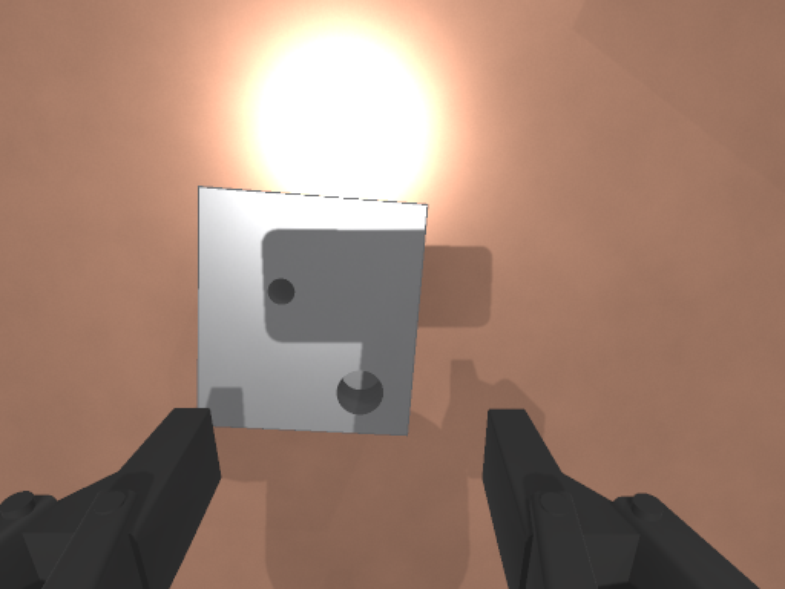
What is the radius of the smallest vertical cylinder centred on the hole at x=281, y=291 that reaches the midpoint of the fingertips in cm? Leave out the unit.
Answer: 3.7
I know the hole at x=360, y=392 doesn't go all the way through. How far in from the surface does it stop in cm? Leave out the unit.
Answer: 1.9
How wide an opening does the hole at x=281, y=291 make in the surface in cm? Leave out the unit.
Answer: 0.7
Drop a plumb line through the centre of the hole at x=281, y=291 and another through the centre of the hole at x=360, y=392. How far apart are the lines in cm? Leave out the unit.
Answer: 3.5
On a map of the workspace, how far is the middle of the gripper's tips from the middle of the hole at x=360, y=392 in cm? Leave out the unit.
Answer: 0.4
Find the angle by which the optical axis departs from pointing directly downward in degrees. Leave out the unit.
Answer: 11
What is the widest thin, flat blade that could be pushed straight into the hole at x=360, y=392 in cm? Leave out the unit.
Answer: 1.3
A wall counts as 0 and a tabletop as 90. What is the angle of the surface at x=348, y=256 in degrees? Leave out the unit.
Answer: 90
